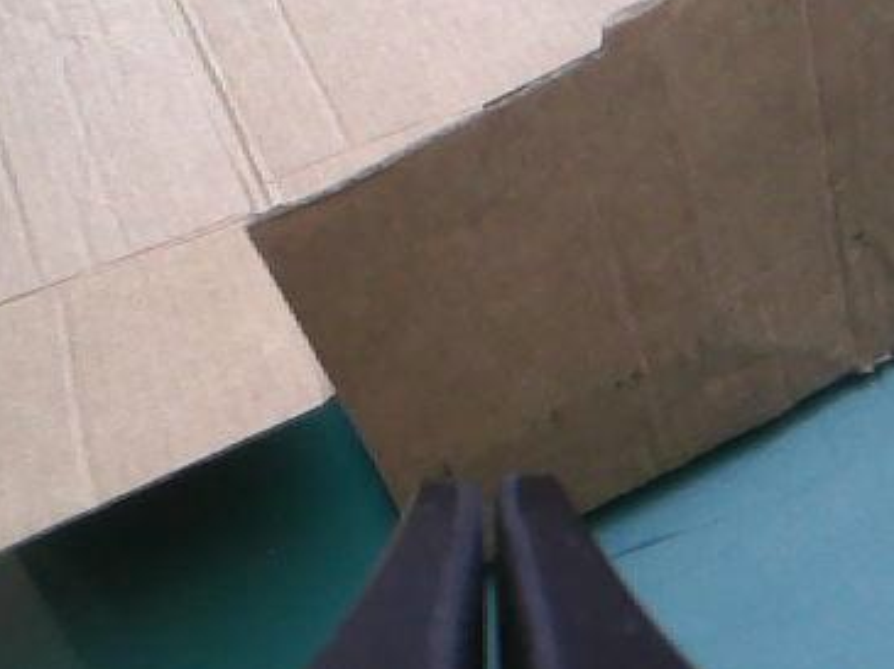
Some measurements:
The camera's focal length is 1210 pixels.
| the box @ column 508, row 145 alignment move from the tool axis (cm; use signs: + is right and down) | (0.4, -2.2) |
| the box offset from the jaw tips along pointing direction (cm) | 7.5 |
